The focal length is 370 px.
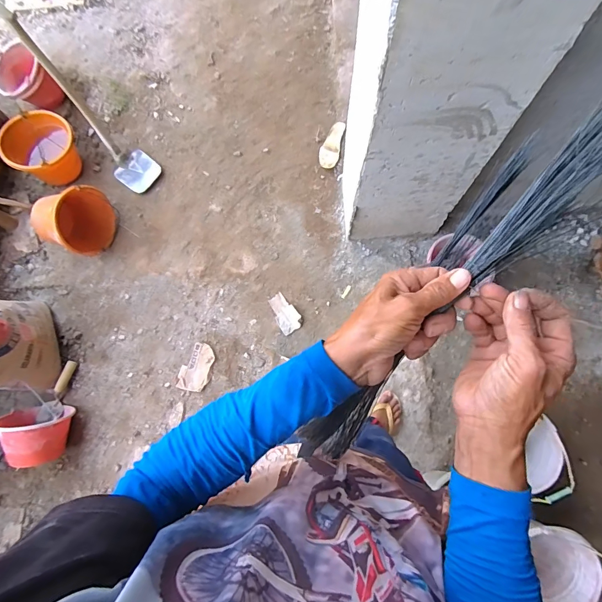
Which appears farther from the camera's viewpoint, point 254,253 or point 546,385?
point 254,253

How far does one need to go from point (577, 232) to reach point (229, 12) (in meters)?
1.914

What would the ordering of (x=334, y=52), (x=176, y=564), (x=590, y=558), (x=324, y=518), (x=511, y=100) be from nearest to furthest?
(x=176, y=564) → (x=324, y=518) → (x=511, y=100) → (x=590, y=558) → (x=334, y=52)

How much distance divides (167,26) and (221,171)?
2.754ft

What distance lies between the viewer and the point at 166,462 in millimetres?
345

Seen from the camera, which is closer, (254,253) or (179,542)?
(179,542)

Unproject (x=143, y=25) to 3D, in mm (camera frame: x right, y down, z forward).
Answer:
(-767, -1341, 1816)

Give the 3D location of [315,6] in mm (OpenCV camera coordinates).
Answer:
(69, -1459, 1860)

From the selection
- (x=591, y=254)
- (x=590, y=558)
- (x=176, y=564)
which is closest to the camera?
(x=176, y=564)

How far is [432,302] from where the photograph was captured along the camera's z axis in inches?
12.28

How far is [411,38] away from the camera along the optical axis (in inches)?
26.41

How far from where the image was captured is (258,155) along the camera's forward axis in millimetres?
1657

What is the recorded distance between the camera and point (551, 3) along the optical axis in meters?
0.624

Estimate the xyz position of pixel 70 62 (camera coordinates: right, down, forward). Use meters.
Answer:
(-1.083, -1.117, 1.745)

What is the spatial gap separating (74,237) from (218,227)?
57.6 cm

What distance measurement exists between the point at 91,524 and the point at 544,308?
407 mm

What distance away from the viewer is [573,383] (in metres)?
1.429

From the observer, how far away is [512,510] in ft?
1.020

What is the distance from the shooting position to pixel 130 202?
5.240ft

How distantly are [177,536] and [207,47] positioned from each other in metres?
2.104

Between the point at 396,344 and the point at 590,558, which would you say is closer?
the point at 396,344

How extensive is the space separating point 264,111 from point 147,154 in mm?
565

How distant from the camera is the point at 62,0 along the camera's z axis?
6.124 ft
